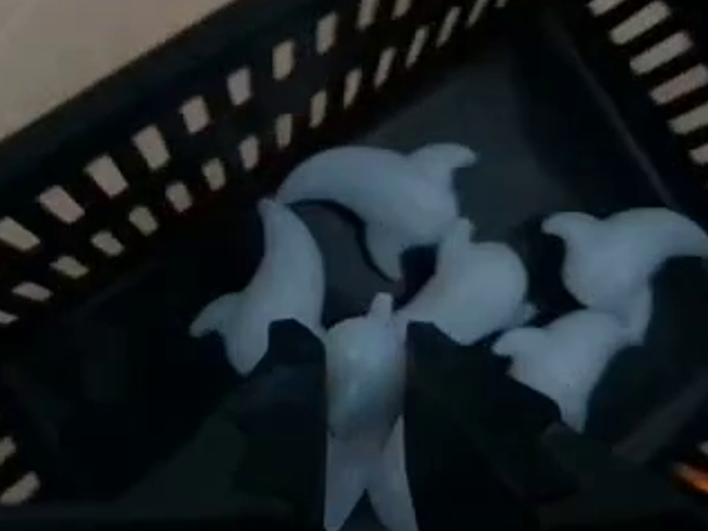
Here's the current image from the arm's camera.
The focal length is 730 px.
1. From the camera, how far is the point at (126, 315), in m?
I'd say 0.126 metres.
2. From the camera, how far is the point at (264, 157), in m?
I'd say 0.122 metres.
3. From the camera, how far is the point at (443, 161), in m?
I'd say 0.129 metres.
4. From the camera, how far is the point at (465, 295), in m?
I'd say 0.127 metres.
5. From the camera, how far is the point at (173, 483), in m?
I'd say 0.060 metres.
6. From the camera, how far is the point at (72, 152), in m?
I'd say 0.080 metres.
7. Let me know whether the point at (371, 427) is farther from the camera than 0.058 metres.
yes
